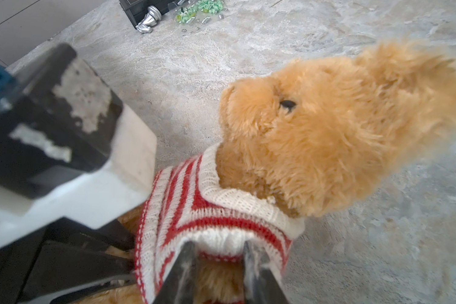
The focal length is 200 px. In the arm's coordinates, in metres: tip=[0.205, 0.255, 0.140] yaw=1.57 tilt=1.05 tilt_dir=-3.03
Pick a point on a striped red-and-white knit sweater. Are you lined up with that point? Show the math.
Striped red-and-white knit sweater: pixel (208, 215)
Spot straight below the gripper: (212, 253)
Offset right in the picture ≈ -0.002 m
Offset up in the picture ≈ 0.016 m
Picture right, in the arm's axes = (cos(yaw), sin(yaw)) = (cos(1.57), sin(1.57)) = (0.001, 1.000)
Picture up, in the arm's axes = (-sin(yaw), cos(yaw)) = (-1.000, 0.001)
Move = offset right × picture right + offset up × picture up = -0.002 × (0.001, 1.000) + 0.016 × (-1.000, 0.001) = (-0.016, -0.002) m
Target = tip + move = (0.205, 0.255) + (-0.016, -0.002) = (0.189, 0.253) m
Length of the move = √((-0.016)² + (-0.002)²) = 0.016 m
Lined up (within 0.02 m)? 0.016 < 0.02, so yes
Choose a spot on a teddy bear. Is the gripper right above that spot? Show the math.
Teddy bear: pixel (324, 126)
Spot straight below the gripper: (212, 253)
Offset right in the picture ≈ 0.060 m
Offset up in the picture ≈ 0.051 m
Picture right, in the arm's axes = (cos(yaw), sin(yaw)) = (cos(1.57), sin(1.57)) = (0.001, 1.000)
Picture up, in the arm's axes = (-sin(yaw), cos(yaw)) = (-1.000, 0.001)
Move = offset right × picture right + offset up × picture up = 0.060 × (0.001, 1.000) + 0.051 × (-1.000, 0.001) = (-0.051, 0.060) m
Target = tip + move = (0.205, 0.255) + (-0.051, 0.060) = (0.154, 0.315) m
Length of the move = √((-0.051)² + 0.060²) = 0.079 m
Lined up (within 0.02 m)? 0.079 ≥ 0.02, so no
